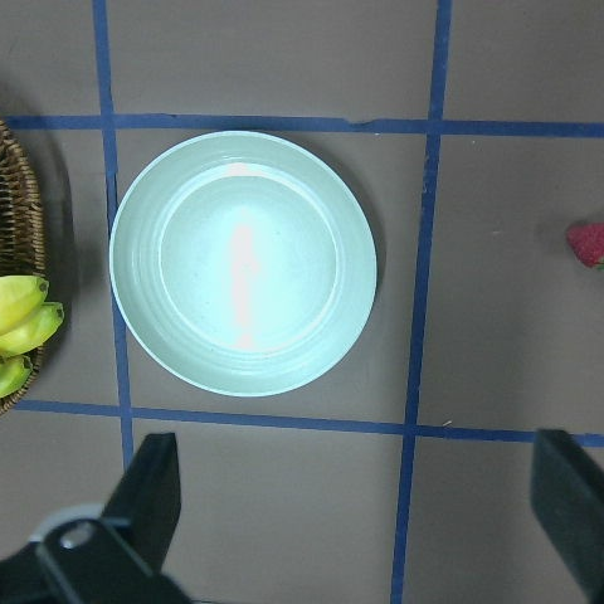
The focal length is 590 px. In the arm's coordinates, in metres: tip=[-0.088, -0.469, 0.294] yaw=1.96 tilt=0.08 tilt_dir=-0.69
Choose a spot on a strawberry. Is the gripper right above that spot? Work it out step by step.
Strawberry: at (597, 242)
Spot straight below the gripper: (364, 261)
Error right in the picture ≈ 0.158 m
Error up in the picture ≈ 0.015 m
Picture right, in the arm's axes = (cos(yaw), sin(yaw)) = (cos(1.96), sin(1.96)) = (-0.379, 0.925)
Picture up, in the arm's axes = (-sin(yaw), cos(yaw)) = (-0.925, -0.379)
Move = error right × picture right + error up × picture up = 0.158 × (-0.379, 0.925) + 0.015 × (-0.925, -0.379) = (-0.074, 0.140) m
New position = tip + move = (-0.088, -0.469) + (-0.074, 0.140) = (-0.162, -0.329) m
Length of the move = √((-0.074)² + 0.140²) = 0.158 m
Lined up (within 0.02 m)? 0.158 ≥ 0.02, so no
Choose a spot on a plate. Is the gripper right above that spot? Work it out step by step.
Plate: at (244, 263)
Spot straight below the gripper: (364, 261)
Error right in the picture ≈ -0.090 m
Error up in the picture ≈ -0.004 m
Picture right, in the arm's axes = (cos(yaw), sin(yaw)) = (cos(1.96), sin(1.96)) = (-0.379, 0.925)
Picture up, in the arm's axes = (-sin(yaw), cos(yaw)) = (-0.925, -0.379)
Move = error right × picture right + error up × picture up = -0.090 × (-0.379, 0.925) + (-0.004) × (-0.925, -0.379) = (0.038, -0.082) m
New position = tip + move = (-0.088, -0.469) + (0.038, -0.082) = (-0.050, -0.551) m
Length of the move = √(0.038² + (-0.082)²) = 0.090 m
Lined up (within 0.02 m)? 0.090 ≥ 0.02, so no
